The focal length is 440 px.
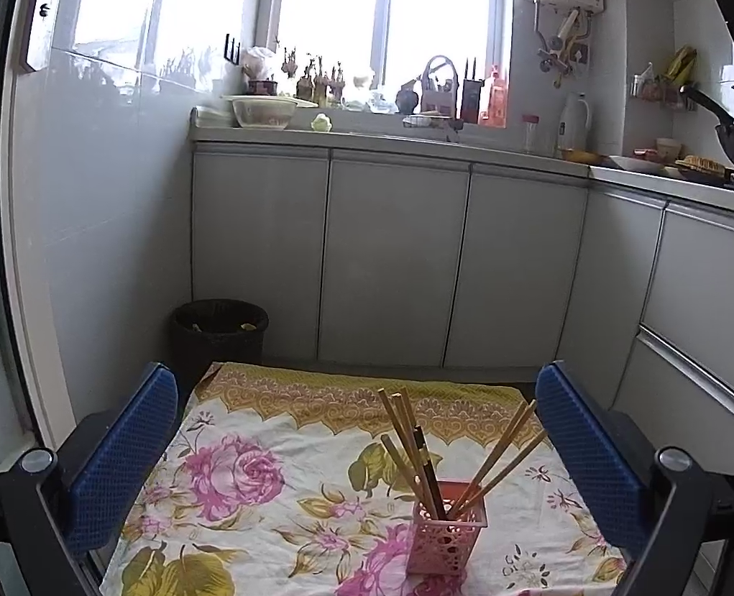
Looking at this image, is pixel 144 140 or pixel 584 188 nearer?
pixel 144 140

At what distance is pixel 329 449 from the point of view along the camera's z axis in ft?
2.16

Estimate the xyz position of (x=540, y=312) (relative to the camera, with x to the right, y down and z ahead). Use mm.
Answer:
(570, 57, 1385)

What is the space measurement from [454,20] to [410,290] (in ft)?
4.11

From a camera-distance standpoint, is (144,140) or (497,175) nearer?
(144,140)

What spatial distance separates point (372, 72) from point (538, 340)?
126.0 cm

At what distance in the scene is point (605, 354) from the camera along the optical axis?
1137 millimetres

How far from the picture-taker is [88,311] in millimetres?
687

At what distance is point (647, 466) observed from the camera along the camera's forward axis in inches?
2.61

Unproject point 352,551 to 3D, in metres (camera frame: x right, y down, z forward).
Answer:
(-0.016, 0.312, 0.480)

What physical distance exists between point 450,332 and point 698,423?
815 mm

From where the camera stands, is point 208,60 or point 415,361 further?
point 415,361

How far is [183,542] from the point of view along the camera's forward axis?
1.454ft

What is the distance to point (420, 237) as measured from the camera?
1.28m

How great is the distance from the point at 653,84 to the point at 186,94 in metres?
1.59

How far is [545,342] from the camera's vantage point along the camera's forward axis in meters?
1.43

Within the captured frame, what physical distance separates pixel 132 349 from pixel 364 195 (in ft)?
2.43

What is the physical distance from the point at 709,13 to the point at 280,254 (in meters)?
1.82

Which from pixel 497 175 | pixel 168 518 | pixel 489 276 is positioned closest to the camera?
pixel 168 518

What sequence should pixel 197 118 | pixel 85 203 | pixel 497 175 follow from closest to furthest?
pixel 85 203 < pixel 197 118 < pixel 497 175

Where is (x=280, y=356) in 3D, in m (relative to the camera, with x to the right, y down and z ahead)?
(-0.272, 0.190, 1.386)

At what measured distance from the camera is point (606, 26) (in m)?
1.40

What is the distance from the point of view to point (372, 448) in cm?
67.4
